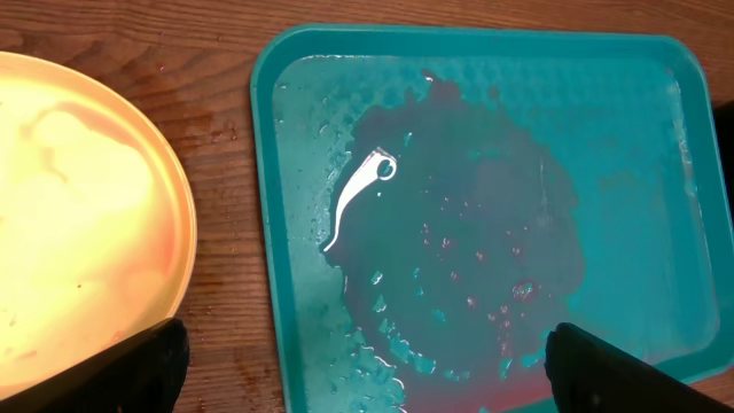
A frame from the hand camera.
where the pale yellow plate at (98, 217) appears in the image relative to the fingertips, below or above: Above.
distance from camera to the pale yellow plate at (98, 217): 21.4 cm.
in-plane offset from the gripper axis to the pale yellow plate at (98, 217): Left: 15.6 cm / down: 2.7 cm.
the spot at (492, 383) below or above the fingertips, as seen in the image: Below.
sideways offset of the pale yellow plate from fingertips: Left: 15.6 cm.
